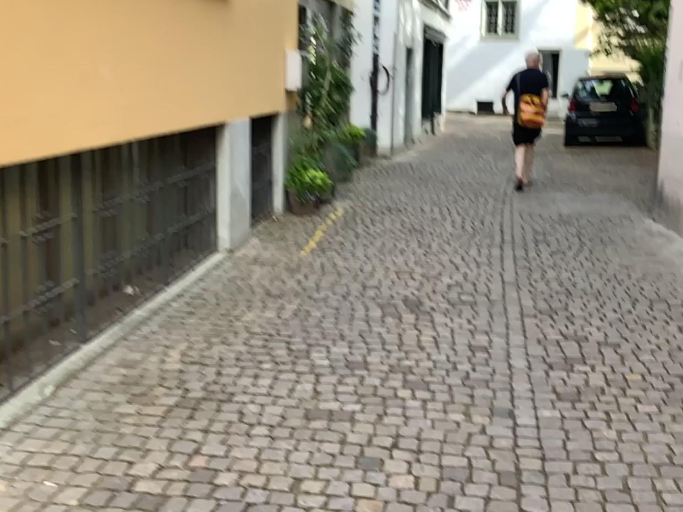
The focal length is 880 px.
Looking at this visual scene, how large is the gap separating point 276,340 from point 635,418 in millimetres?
1834

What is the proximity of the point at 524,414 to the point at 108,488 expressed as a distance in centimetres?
170

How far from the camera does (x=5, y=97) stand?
10.8ft

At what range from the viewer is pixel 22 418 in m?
3.57

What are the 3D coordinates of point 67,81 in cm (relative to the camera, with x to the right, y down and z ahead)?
(-118, -76, 382)

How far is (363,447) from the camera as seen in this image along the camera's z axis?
3.38 metres

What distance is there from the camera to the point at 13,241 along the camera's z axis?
11.9 ft

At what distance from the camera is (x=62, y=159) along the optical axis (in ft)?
13.3

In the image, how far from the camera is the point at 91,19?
4030 mm

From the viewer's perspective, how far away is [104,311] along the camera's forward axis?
4.52 meters

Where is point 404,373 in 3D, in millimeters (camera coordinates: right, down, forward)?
(301, 554, 4174)

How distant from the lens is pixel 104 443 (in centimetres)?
337

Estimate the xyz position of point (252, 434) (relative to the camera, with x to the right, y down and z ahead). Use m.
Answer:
(-0.34, 0.69, 3.47)

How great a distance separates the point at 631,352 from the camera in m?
4.51

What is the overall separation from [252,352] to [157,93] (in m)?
1.60
